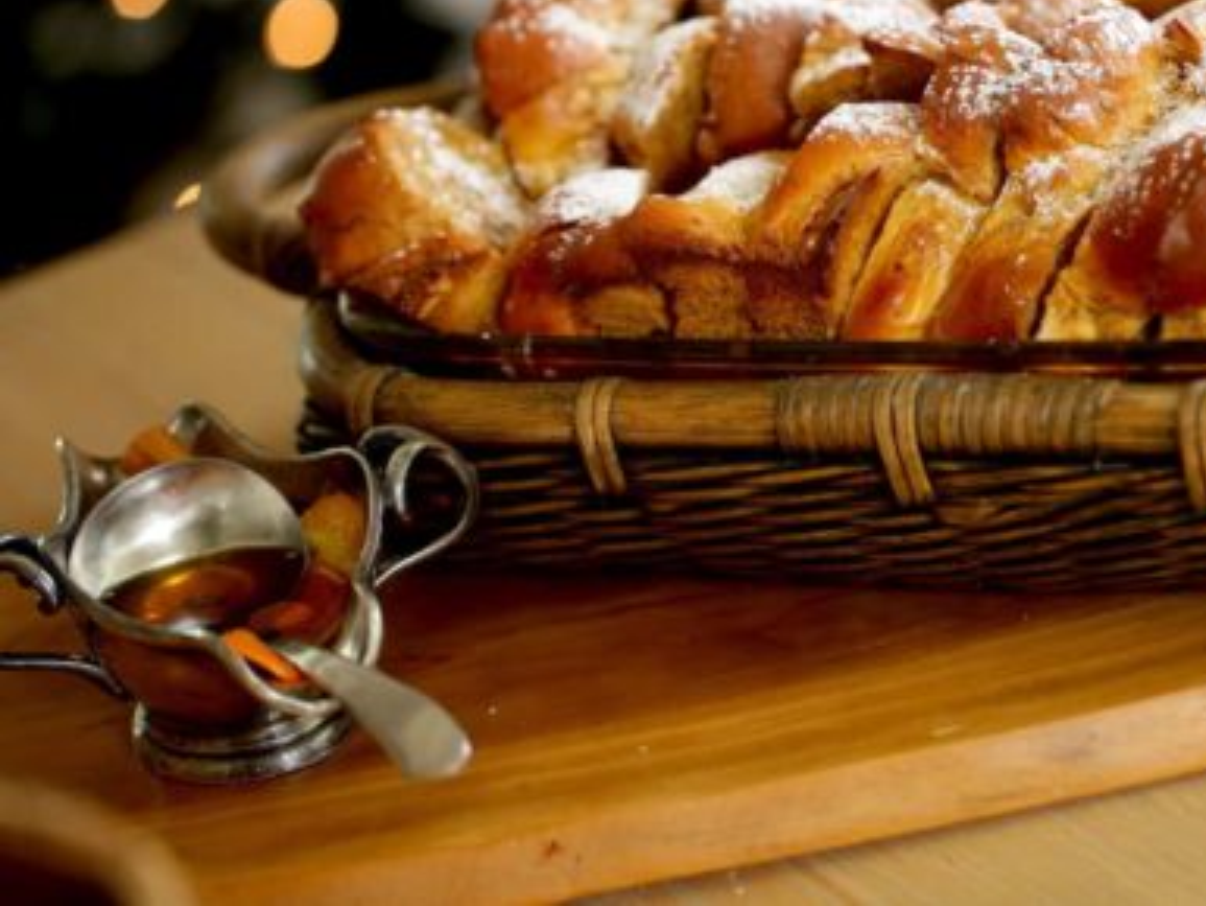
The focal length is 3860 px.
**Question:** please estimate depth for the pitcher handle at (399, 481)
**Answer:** Around 82 cm.

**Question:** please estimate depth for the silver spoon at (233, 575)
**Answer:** Around 81 cm.

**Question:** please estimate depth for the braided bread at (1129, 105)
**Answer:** Around 82 cm.

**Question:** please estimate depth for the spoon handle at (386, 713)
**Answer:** Around 76 cm.

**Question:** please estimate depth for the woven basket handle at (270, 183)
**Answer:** Around 96 cm.

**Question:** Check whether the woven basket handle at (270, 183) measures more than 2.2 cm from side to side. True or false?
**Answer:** True.

